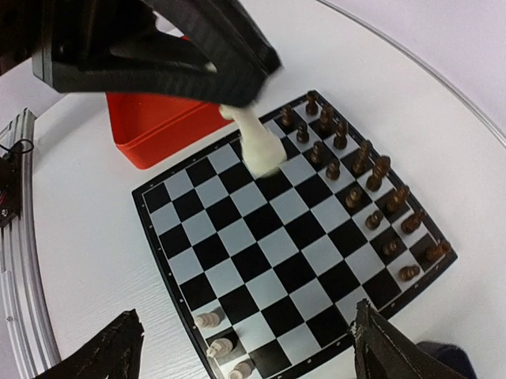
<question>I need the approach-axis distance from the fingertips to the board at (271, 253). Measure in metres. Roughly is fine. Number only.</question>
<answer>0.15</answer>
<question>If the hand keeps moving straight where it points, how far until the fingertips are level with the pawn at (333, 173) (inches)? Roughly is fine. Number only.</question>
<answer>8</answer>
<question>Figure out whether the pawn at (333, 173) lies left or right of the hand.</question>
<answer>right</answer>
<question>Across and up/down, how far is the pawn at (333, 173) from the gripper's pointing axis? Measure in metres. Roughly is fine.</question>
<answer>right: 0.10, down: 0.02</answer>
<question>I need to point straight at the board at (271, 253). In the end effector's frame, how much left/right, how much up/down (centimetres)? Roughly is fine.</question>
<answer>right: 3, down: 9</answer>
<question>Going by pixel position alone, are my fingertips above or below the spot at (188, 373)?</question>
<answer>above</answer>
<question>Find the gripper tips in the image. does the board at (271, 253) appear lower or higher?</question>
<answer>higher</answer>
